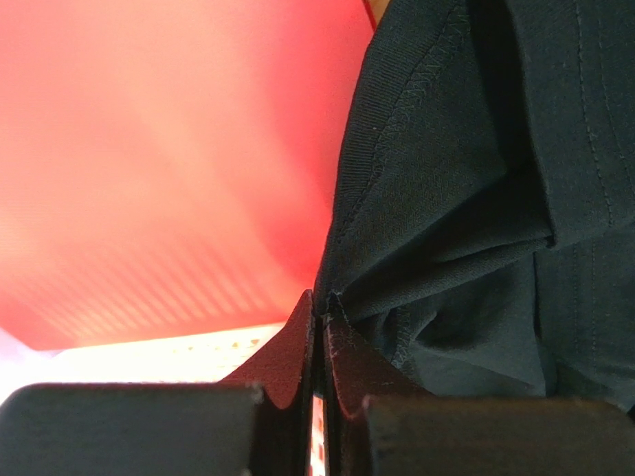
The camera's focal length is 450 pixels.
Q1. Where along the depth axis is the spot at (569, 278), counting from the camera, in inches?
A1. 6.2

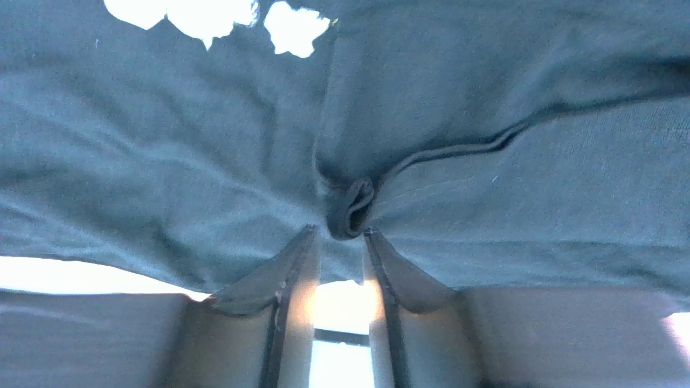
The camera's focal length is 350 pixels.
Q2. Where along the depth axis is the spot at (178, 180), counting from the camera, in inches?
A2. 7.0

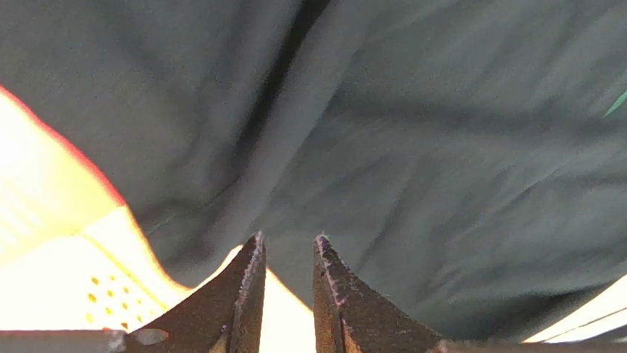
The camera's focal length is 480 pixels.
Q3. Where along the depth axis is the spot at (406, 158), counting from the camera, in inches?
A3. 9.6

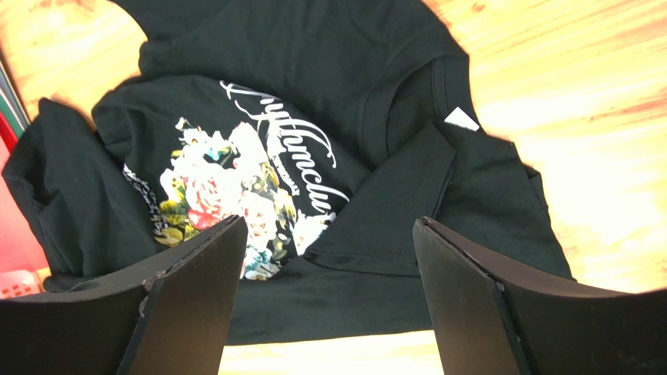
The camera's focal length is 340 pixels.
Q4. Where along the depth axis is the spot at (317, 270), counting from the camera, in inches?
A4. 12.8

